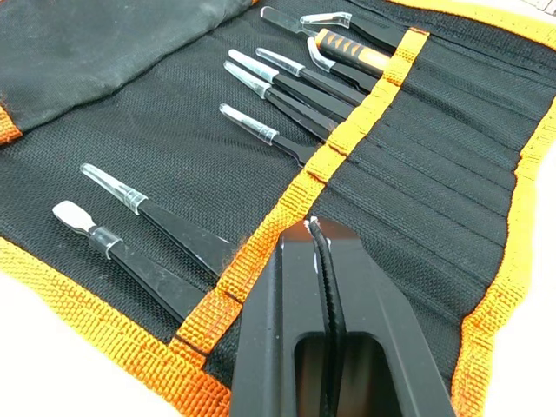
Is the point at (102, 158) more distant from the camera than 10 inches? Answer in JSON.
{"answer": false}

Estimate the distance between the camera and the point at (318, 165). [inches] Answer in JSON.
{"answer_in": 4.9}

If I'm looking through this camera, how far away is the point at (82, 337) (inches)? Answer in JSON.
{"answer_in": 3.5}

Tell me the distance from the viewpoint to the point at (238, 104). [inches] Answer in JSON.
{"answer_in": 5.7}

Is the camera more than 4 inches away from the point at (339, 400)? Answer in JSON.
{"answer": false}

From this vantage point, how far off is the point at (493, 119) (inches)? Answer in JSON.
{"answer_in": 5.9}

